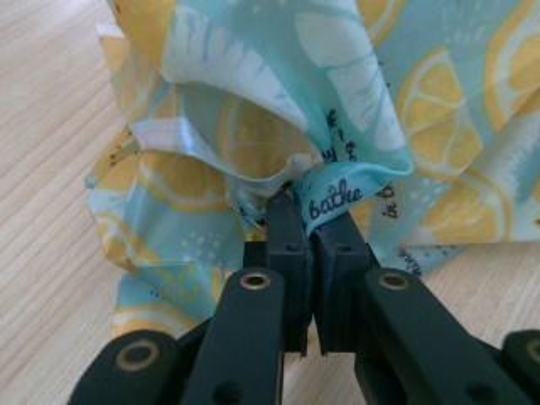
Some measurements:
> How much distance lies between the surface at [471, 159] and the surface at [53, 144], point to point?
0.177 metres
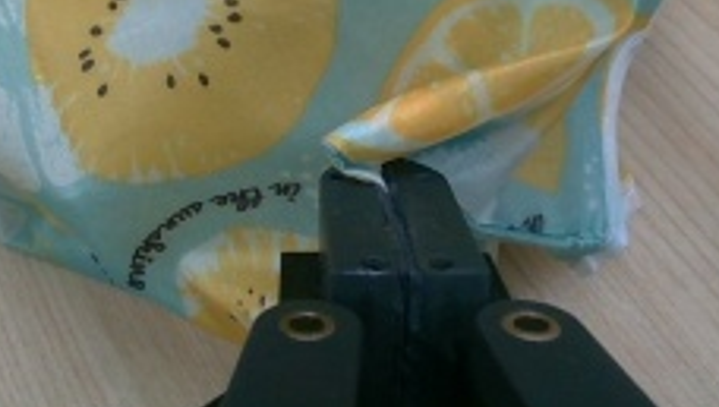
> How much distance lies between the surface at [348, 231] and the surface at [260, 361], point to point?
0.027 metres
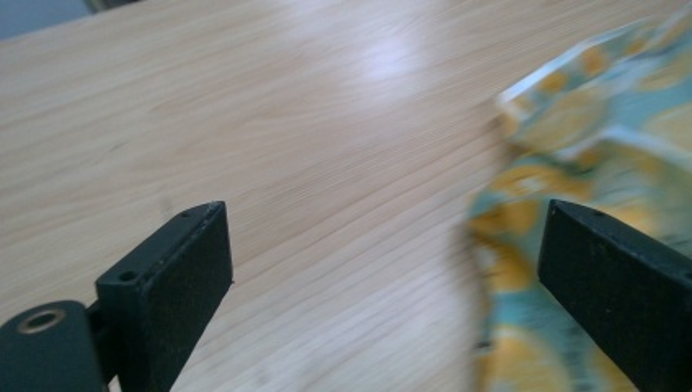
> How much distance lies between the surface at [211, 371] and the surface at [232, 229], point to point?
0.078 metres
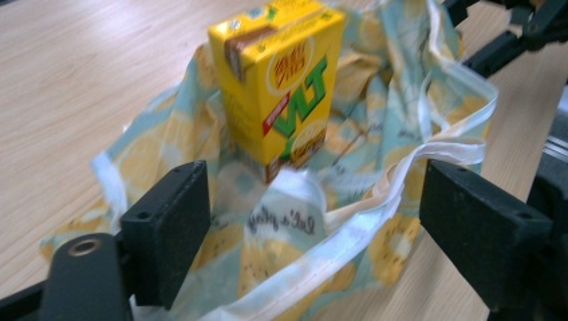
> How much distance lies between the surface at [245, 138] and the surface at [231, 142], point to point?
0.025 metres
